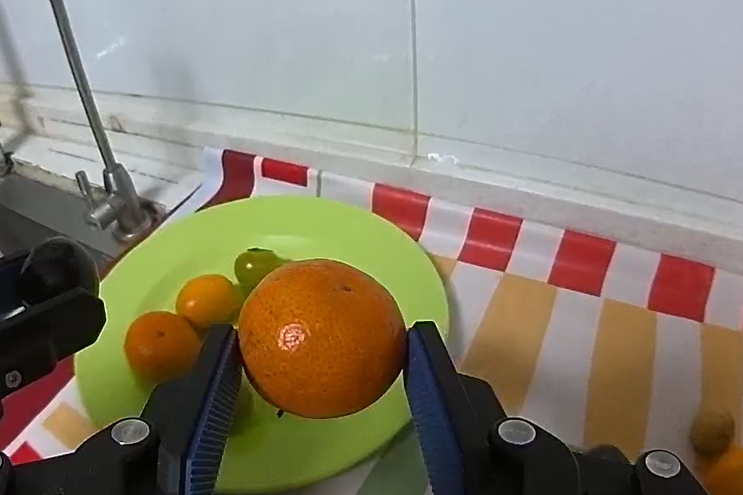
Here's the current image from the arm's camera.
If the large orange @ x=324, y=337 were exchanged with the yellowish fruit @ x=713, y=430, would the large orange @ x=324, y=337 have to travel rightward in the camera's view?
Yes.
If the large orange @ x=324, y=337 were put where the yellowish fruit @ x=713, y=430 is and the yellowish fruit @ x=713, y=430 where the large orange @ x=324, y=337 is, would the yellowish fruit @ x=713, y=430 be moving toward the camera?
Yes.
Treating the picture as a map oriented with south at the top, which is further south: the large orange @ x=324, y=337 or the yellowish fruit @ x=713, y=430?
The large orange.
